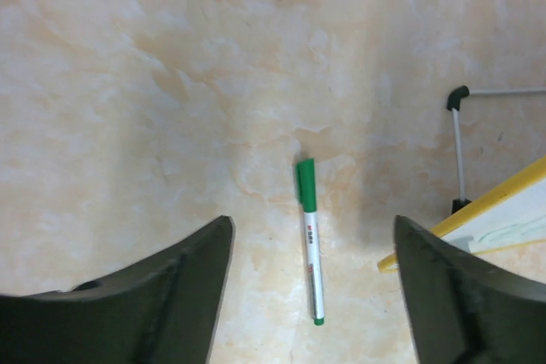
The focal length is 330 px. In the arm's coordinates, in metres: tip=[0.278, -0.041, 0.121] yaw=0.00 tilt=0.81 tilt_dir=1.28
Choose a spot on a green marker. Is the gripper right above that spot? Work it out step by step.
Green marker: pixel (305, 176)
Going straight down, the gripper lands at: (270, 192)
Error right in the image ~ 0.026 m
Error up in the image ~ 0.013 m
Image right, in the arm's axes = (cos(yaw), sin(yaw)) = (cos(0.00), sin(0.00)) = (1.000, 0.000)
Image up, in the arm's axes = (-sin(yaw), cos(yaw)) = (0.000, 1.000)
Move = error right * image right + error up * image up = 0.026 * (1.000, 0.000) + 0.013 * (0.000, 1.000) = (0.026, 0.013) m
Target = tip + move = (0.278, -0.041) + (0.026, 0.013) = (0.304, -0.028) m
Length of the move = sqrt(0.026**2 + 0.013**2) = 0.029 m
Lined up (within 0.02 m)? 0.029 >= 0.02, so no
